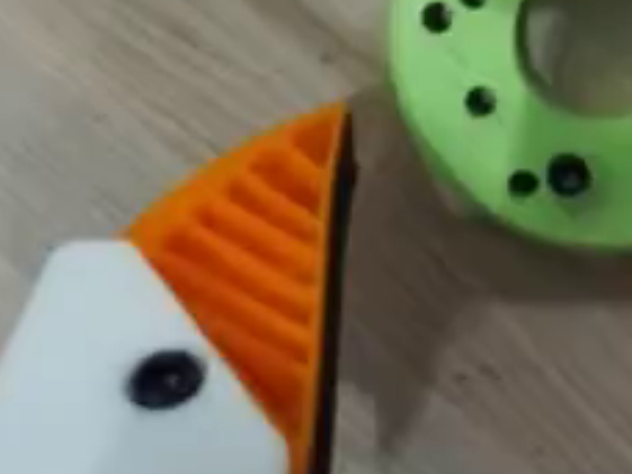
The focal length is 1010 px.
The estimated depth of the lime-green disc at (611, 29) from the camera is 20.7 cm.
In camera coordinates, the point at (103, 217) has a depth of 24.6 cm.
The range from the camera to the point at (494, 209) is 20.5 cm.
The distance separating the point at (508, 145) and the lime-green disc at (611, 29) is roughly 3.6 cm.
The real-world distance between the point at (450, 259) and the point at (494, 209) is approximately 2.7 cm.
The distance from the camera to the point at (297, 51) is 22.8 cm.
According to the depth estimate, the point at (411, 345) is 23.5 cm from the camera.
